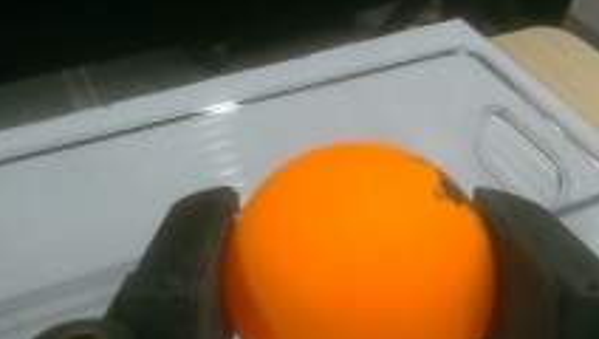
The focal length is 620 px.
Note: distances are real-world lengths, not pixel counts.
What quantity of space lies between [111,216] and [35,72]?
1169 mm

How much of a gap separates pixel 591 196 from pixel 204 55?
1.414m

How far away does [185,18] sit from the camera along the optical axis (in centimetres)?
131.2

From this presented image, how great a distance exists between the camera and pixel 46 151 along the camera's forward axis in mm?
215

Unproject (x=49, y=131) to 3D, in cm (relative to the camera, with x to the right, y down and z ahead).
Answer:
(-13.7, -2.1, 33.6)

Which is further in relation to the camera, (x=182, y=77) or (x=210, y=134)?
(x=182, y=77)

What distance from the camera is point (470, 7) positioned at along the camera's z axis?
1.457 m

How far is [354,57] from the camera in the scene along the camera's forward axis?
399mm

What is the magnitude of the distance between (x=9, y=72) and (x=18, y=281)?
113.5 cm

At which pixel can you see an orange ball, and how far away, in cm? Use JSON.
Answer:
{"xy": [357, 275], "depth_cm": 6.9}

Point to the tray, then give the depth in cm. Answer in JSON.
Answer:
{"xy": [26, 224], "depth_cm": 23.3}

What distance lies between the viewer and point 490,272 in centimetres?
7.9

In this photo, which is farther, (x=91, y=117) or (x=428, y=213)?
(x=91, y=117)

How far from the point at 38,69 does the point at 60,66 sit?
0.152 feet

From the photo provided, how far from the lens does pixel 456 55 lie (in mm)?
272

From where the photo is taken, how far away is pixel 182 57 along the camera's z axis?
1.539m

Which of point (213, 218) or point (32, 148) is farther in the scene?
point (32, 148)

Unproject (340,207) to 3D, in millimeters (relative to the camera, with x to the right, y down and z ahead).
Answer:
(5, 5, 73)

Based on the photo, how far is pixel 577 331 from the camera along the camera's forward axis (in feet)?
0.210
